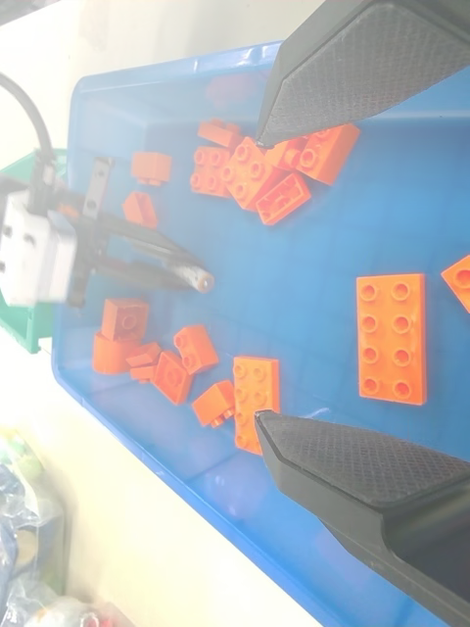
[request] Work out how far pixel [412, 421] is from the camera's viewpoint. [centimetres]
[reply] That's 18.9 cm.
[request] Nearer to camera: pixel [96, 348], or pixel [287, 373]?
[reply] Pretty sure it's pixel [287, 373].
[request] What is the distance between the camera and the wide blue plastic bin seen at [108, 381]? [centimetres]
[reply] 32.0 cm, roughly.
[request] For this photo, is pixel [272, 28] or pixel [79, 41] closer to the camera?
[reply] pixel [272, 28]
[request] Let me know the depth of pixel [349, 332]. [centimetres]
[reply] Roughly 21.0 cm from the viewpoint.
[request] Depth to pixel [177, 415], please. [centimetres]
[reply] 28.7 cm, roughly.
